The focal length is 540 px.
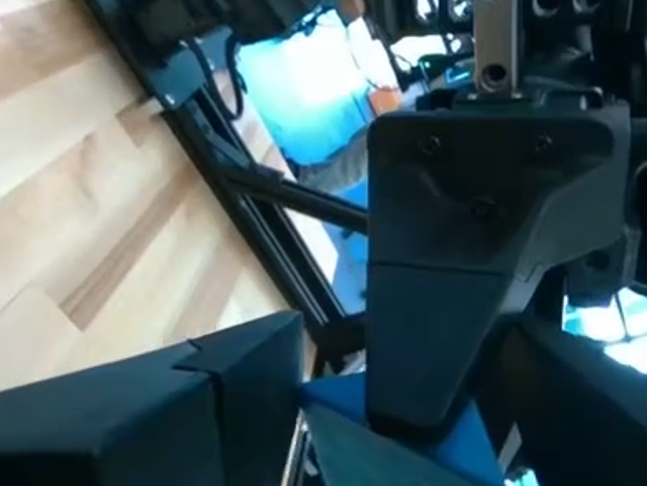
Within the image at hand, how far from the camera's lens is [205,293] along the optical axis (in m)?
0.46

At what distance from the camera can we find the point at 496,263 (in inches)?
4.04

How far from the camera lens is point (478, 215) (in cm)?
11.5

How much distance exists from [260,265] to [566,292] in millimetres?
425

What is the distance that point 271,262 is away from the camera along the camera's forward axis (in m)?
0.56

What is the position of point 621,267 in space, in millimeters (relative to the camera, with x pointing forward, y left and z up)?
(148, -85, -7)

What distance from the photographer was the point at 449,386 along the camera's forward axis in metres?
0.09

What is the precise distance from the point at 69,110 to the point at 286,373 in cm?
36.1

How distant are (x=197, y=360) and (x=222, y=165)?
457 mm

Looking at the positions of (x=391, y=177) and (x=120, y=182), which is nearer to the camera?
(x=391, y=177)

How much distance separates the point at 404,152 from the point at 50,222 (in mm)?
283

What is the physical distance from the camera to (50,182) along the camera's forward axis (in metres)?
0.35

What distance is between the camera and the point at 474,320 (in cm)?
9.5

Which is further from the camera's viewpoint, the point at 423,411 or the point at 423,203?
the point at 423,203

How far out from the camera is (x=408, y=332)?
0.315 feet

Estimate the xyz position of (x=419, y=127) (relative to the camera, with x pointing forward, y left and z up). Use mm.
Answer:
(123, -22, 27)

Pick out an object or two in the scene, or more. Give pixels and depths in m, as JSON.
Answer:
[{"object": "blue block", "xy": [398, 463], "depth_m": 0.087}]

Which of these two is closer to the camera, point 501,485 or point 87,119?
point 501,485
